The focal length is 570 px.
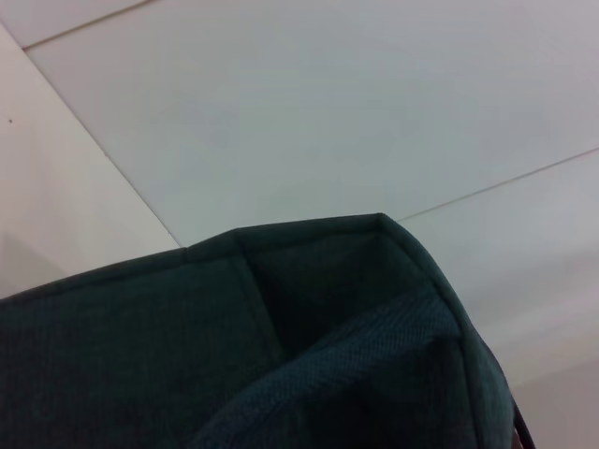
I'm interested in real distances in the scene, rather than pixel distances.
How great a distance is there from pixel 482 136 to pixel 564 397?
122.6 cm

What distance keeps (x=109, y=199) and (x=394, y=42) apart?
252mm

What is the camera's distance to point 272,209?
0.586 meters

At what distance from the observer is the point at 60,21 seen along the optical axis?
36.9 cm

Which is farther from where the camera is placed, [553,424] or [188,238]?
[553,424]

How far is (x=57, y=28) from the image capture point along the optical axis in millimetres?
373

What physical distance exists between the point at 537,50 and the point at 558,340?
0.928 metres

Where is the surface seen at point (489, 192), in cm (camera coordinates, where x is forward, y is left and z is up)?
(65.8, -22.4, 4.0)

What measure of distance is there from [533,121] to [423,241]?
207 mm

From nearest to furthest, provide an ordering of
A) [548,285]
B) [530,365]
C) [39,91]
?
[39,91], [548,285], [530,365]

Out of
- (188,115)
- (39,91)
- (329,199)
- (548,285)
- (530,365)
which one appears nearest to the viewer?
(39,91)

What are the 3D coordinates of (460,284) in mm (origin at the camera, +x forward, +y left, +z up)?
(854, -248, -86)

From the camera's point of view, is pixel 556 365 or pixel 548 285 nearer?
pixel 548 285

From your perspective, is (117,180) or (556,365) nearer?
(117,180)

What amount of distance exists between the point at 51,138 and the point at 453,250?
0.535 m

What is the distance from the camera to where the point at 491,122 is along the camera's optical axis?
0.551m

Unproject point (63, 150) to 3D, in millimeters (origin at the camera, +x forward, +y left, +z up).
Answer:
(393, 158, 53)

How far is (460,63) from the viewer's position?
475 mm

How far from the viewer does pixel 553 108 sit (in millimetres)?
555

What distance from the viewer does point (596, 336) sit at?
4.284 ft

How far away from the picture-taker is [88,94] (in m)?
0.421

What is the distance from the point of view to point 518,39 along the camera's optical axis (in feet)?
1.535

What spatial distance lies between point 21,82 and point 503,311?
867 millimetres
